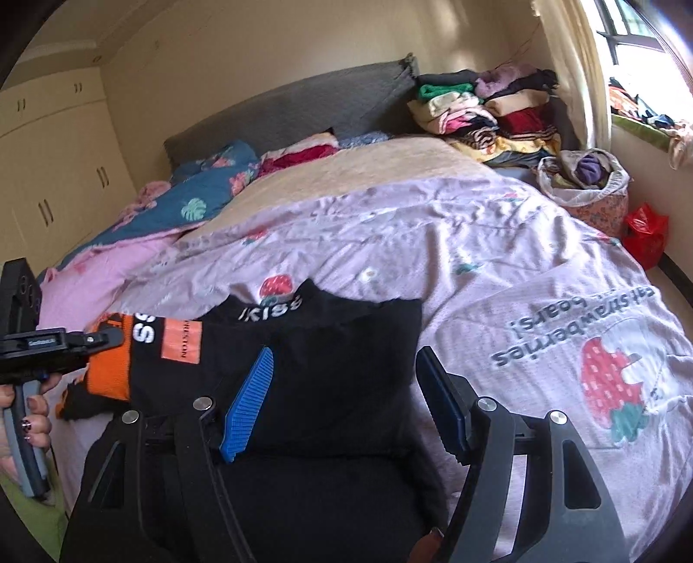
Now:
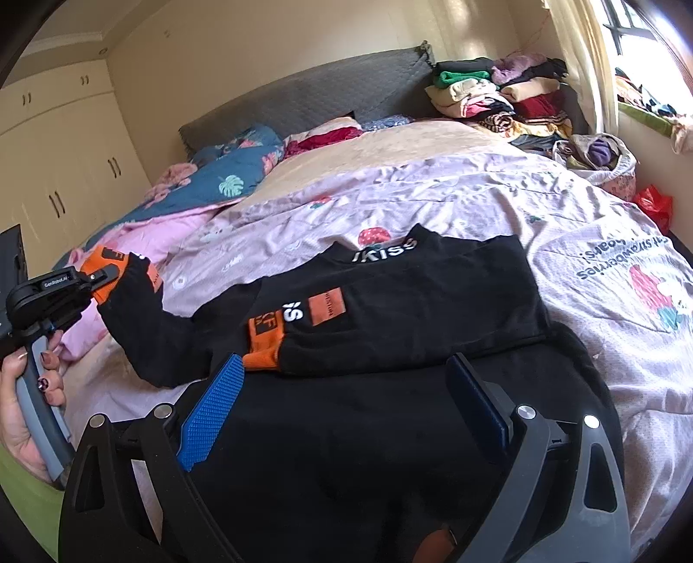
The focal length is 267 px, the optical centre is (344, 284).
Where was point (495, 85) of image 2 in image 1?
[478, 99]
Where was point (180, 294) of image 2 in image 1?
hidden
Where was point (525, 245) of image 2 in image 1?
[432, 310]
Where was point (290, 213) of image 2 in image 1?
[225, 249]
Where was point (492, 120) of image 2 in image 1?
[472, 136]
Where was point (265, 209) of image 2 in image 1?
[204, 244]
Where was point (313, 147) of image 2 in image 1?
[288, 166]
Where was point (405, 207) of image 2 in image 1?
[322, 249]
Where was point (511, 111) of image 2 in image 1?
[495, 126]
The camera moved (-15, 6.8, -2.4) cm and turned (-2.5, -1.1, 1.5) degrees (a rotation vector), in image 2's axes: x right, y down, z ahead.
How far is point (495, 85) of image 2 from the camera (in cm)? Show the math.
In image 1: (478, 99)
Lens distortion: too large to triangulate
Estimated depth ≈ 106.5 cm
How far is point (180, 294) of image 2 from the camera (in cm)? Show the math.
In image 1: hidden, so can't triangulate
Estimated depth ≈ 46.3 cm
